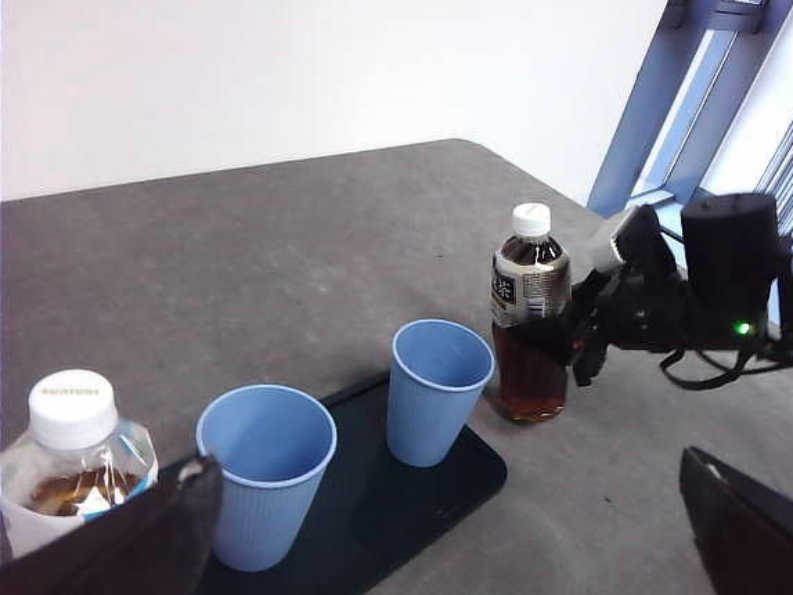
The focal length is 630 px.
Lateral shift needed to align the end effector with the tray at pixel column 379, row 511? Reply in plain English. 5.9 cm to the left to line up with the tray at pixel column 379, row 511.
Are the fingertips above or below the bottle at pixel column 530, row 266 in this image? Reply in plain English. In the image, the fingertips are below the bottle at pixel column 530, row 266.
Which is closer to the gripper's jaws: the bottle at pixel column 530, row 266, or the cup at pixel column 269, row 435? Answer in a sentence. Pretty sure it's the cup.
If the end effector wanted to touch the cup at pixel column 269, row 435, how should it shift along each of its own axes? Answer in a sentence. The hand-frame displacement from the fingertips to the cup at pixel column 269, row 435 is 12.8 cm to the left, 15.7 cm down and 27.5 cm forward.
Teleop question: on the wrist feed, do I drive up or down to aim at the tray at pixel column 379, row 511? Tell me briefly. Down.
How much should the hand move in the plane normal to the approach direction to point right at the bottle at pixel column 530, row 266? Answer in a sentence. The sideways and vertical offset from the gripper's axis to the bottle at pixel column 530, row 266 is 6.2 cm to the right and 6.7 cm down.
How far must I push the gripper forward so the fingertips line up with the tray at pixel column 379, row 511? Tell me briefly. Around 31.0 cm to go.
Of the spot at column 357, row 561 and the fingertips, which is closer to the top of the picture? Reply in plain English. The fingertips are closer to the top edge than the spot at column 357, row 561.
